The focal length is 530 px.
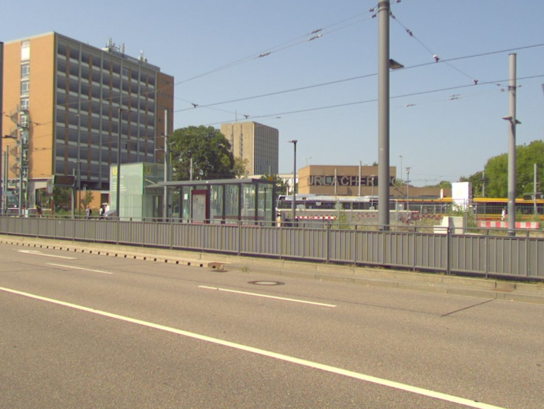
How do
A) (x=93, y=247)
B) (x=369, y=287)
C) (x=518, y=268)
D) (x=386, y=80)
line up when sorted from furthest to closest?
(x=93, y=247) > (x=386, y=80) > (x=369, y=287) > (x=518, y=268)

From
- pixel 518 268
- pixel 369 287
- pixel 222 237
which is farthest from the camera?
pixel 222 237

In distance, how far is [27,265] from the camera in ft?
43.8

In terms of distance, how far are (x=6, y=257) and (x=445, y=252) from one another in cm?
1266

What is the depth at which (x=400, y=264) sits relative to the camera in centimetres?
1138

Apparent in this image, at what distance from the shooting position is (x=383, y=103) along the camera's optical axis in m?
11.8

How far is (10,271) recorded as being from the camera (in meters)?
11.8

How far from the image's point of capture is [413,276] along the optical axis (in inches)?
435

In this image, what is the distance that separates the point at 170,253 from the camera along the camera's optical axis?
51.8 ft

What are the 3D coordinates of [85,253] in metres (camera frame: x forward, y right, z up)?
(17.90, -6.43, -1.65)

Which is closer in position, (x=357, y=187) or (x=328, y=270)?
(x=328, y=270)

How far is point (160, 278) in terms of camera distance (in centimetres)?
1128

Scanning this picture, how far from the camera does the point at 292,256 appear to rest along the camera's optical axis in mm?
13194

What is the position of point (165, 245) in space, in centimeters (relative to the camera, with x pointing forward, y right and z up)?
(1621, -331, -124)

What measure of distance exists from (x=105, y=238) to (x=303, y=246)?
8425mm

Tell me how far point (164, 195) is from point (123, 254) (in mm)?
16096

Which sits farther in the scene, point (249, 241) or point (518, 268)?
point (249, 241)

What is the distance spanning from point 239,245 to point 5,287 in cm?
650

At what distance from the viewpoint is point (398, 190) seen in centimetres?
7840

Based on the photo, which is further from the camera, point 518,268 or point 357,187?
point 357,187

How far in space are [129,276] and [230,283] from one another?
236 centimetres

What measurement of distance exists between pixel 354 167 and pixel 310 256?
65.8m

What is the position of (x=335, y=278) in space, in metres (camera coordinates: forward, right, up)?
(11.67, 1.37, -1.57)
